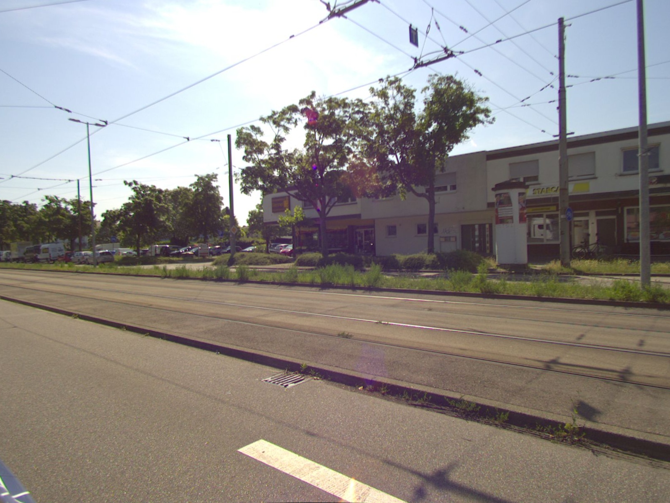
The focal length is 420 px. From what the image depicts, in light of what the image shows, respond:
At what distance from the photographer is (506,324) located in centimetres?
731

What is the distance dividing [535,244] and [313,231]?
63.8 ft

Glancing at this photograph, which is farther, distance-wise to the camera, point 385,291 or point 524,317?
point 385,291

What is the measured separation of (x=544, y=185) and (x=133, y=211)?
136 feet

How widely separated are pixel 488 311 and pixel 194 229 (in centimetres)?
4438

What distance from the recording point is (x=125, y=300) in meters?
12.7

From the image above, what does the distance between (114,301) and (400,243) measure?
24.8 meters

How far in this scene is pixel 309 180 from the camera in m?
26.1

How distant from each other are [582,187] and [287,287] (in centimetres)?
1914

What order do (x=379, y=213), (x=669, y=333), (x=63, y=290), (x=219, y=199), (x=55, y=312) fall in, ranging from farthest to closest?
(x=219, y=199) → (x=379, y=213) → (x=63, y=290) → (x=55, y=312) → (x=669, y=333)

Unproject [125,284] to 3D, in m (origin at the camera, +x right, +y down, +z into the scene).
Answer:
(-9.62, 1.47, 18.81)

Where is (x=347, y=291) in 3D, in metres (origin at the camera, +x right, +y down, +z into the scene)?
(0.37, 1.20, 12.91)

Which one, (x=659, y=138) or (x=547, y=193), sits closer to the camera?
(x=659, y=138)

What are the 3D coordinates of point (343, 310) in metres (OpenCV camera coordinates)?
(0.18, 1.28, 9.34)

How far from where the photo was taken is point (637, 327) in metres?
6.89

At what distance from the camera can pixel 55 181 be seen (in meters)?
23.5

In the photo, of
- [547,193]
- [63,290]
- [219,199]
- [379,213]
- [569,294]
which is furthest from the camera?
[219,199]

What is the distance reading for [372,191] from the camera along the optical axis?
3048cm

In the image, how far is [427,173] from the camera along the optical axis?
22263 mm

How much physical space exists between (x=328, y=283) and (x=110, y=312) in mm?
6534

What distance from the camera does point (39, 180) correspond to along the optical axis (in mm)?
22828

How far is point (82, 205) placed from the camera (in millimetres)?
59072

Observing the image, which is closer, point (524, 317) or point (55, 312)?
point (524, 317)
